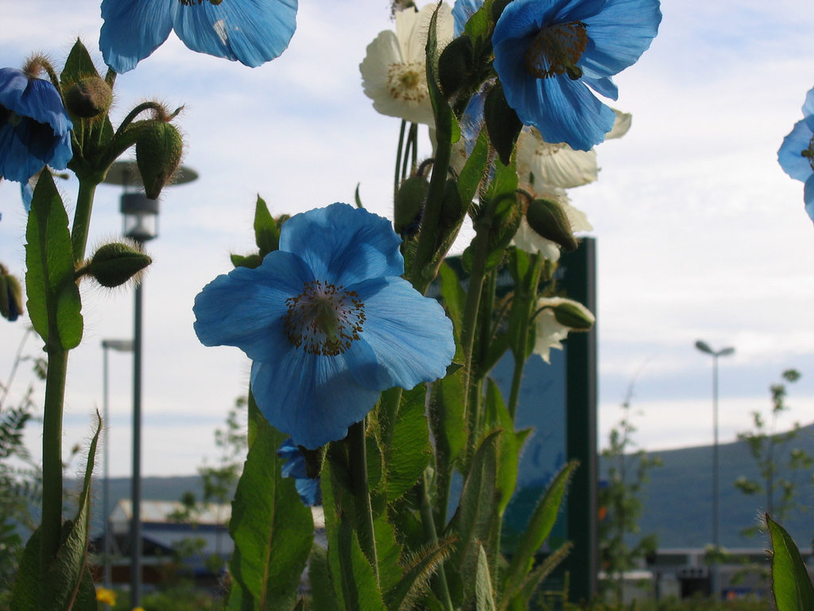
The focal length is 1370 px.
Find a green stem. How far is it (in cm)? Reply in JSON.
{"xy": [53, 457], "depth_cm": 53.2}
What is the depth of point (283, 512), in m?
0.57
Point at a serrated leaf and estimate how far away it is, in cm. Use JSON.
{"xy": [52, 270], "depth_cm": 54.6}
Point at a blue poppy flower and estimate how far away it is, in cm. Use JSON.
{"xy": [328, 324], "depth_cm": 48.5}
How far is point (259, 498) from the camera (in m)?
0.56
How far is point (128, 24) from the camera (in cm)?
52.0
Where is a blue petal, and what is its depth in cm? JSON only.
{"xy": [310, 397], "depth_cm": 47.4}
